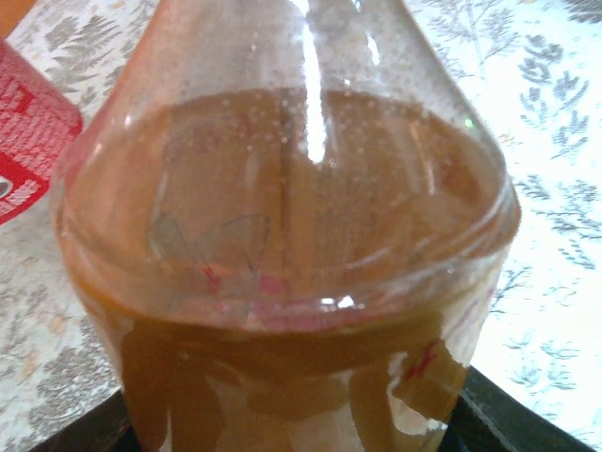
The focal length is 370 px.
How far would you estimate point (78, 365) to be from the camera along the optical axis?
0.740 ft

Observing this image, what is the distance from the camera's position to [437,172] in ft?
0.707

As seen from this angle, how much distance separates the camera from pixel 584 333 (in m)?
0.159

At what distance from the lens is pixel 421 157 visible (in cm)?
22.2

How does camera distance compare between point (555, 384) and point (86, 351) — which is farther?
point (86, 351)

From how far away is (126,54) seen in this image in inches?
15.69

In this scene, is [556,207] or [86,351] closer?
[556,207]

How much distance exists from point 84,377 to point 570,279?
10.53 inches

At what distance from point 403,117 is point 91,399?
254 mm

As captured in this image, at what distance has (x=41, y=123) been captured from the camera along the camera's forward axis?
0.440ft

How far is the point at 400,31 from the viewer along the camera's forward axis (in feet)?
0.941

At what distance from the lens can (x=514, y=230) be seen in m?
0.189

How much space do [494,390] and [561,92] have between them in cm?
22.4

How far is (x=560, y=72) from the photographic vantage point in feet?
0.742

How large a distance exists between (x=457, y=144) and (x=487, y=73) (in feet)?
0.196

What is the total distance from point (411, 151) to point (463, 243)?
0.212 feet

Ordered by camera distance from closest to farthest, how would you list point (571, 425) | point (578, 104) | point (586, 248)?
point (571, 425), point (586, 248), point (578, 104)

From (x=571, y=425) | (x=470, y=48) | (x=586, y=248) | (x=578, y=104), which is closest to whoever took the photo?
(x=571, y=425)

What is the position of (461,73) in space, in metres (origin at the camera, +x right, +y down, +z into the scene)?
(0.109, -0.103, 0.248)

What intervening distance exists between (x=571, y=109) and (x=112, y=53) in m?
0.435

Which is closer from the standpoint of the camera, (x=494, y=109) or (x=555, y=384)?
(x=555, y=384)

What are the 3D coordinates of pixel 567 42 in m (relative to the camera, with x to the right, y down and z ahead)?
(0.171, -0.118, 0.236)

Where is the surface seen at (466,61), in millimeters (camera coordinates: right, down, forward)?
(114, -113, 253)
